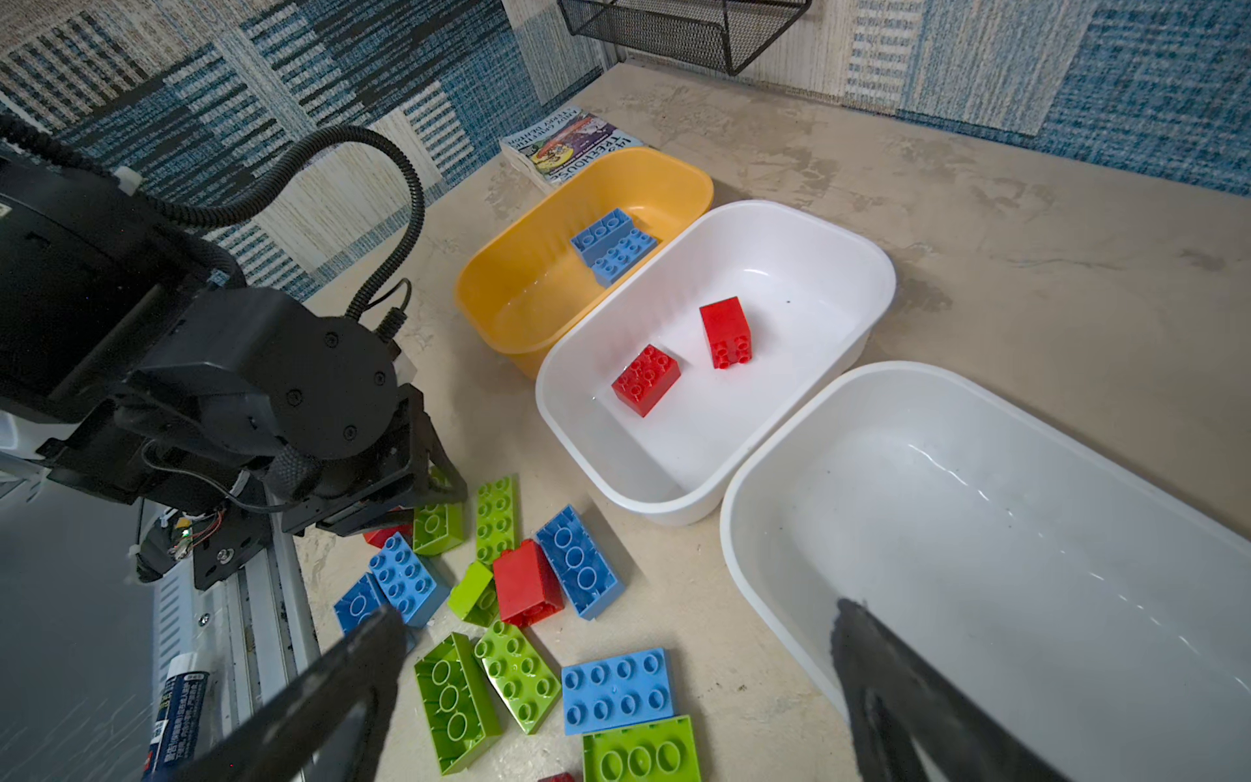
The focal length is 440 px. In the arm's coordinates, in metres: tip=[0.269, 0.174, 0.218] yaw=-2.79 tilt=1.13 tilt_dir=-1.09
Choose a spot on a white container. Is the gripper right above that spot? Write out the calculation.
White container: pixel (810, 278)
Where the gripper would land: (709, 700)
Error right in the image ~ 0.121 m
Error up in the image ~ 0.266 m
Image right, in the arm's axes = (cos(yaw), sin(yaw)) = (cos(-2.79), sin(-2.79)) = (-0.939, -0.344)
Image up, in the arm's axes = (-sin(yaw), cos(yaw)) = (0.344, -0.939)
Move = error right * image right + error up * image up = 0.121 * (-0.939, -0.344) + 0.266 * (0.344, -0.939) = (-0.022, -0.291) m
New position = tip + move = (0.269, 0.174) + (-0.022, -0.291) = (0.247, -0.117) m
Distance to move = sqrt((-0.022)**2 + (-0.291)**2) = 0.292 m
Lined up (within 0.02 m)? 0.292 >= 0.02, so no
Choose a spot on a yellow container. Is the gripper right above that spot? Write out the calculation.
Yellow container: pixel (528, 289)
Where the gripper would land: (709, 700)
Error right in the image ~ -0.149 m
Error up in the image ~ 0.354 m
Image right, in the arm's axes = (cos(yaw), sin(yaw)) = (cos(-2.79), sin(-2.79)) = (-0.939, -0.344)
Image up, in the arm's axes = (-sin(yaw), cos(yaw)) = (0.344, -0.939)
Move = error right * image right + error up * image up = -0.149 * (-0.939, -0.344) + 0.354 * (0.344, -0.939) = (0.262, -0.281) m
New position = tip + move = (0.269, 0.174) + (0.262, -0.281) = (0.531, -0.107) m
Distance to move = sqrt(0.262**2 + (-0.281)**2) = 0.384 m
Lined up (within 0.02 m)? 0.384 >= 0.02, so no
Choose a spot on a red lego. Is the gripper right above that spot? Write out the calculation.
Red lego: pixel (653, 373)
Where the gripper would land: (709, 700)
Error right in the image ~ -0.015 m
Error up in the image ~ 0.201 m
Image right, in the arm's axes = (cos(yaw), sin(yaw)) = (cos(-2.79), sin(-2.79)) = (-0.939, -0.344)
Image up, in the arm's axes = (-sin(yaw), cos(yaw)) = (0.344, -0.939)
Move = error right * image right + error up * image up = -0.015 * (-0.939, -0.344) + 0.201 * (0.344, -0.939) = (0.083, -0.184) m
New position = tip + move = (0.269, 0.174) + (0.083, -0.184) = (0.352, -0.010) m
Distance to move = sqrt(0.083**2 + (-0.184)**2) = 0.202 m
Lined up (within 0.02 m)? 0.202 >= 0.02, so no
